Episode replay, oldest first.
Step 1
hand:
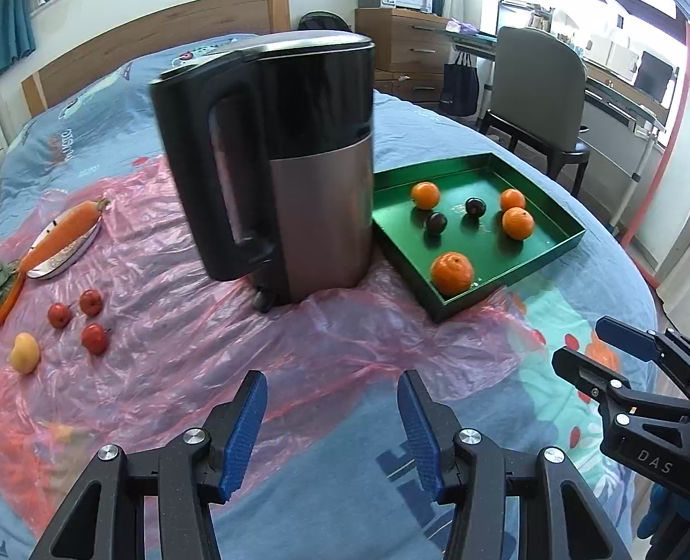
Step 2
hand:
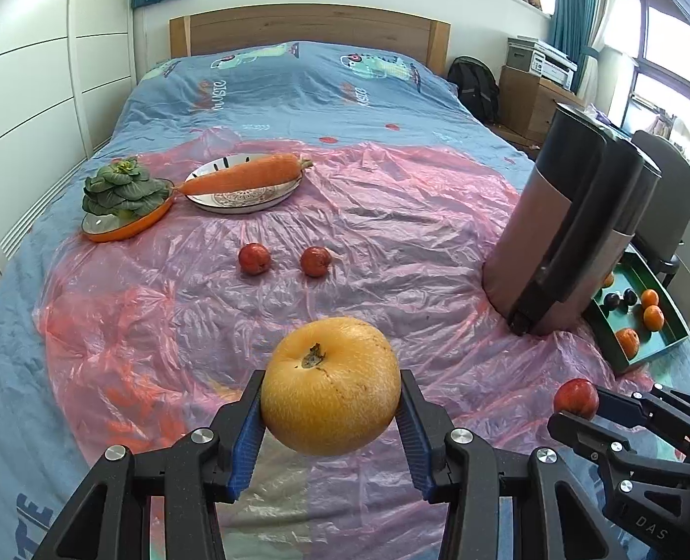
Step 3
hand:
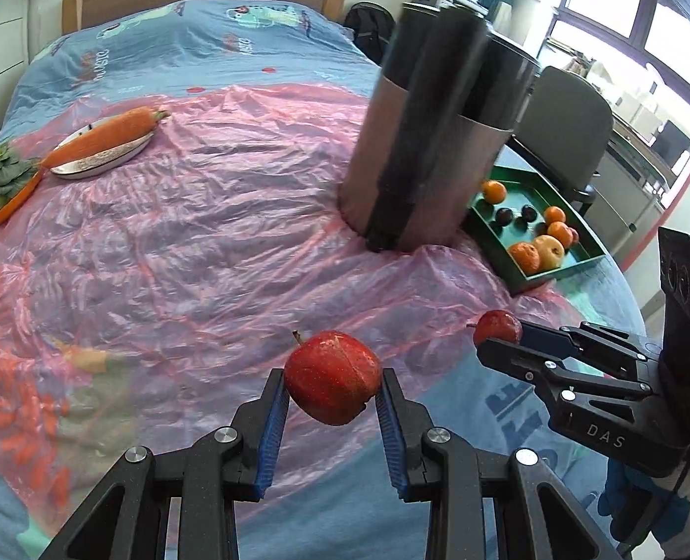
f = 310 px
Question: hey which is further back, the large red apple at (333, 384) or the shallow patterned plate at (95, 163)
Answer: shallow patterned plate

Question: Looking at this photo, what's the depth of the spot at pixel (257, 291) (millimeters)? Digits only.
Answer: 234

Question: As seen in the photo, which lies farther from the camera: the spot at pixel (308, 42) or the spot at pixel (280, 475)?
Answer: spot at pixel (308, 42)

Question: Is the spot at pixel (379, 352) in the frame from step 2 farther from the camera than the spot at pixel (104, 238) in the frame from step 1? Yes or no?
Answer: no

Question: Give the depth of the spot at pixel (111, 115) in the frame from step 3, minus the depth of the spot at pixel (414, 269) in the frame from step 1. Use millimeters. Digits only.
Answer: 87

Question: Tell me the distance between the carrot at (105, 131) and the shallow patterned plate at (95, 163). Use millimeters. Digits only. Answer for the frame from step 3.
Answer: 54

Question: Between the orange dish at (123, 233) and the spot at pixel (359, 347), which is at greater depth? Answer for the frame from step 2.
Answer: orange dish at (123, 233)

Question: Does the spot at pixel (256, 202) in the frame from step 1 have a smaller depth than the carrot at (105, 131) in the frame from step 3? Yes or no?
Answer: yes

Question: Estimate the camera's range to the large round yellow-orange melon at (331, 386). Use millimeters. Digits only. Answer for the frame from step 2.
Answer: 86

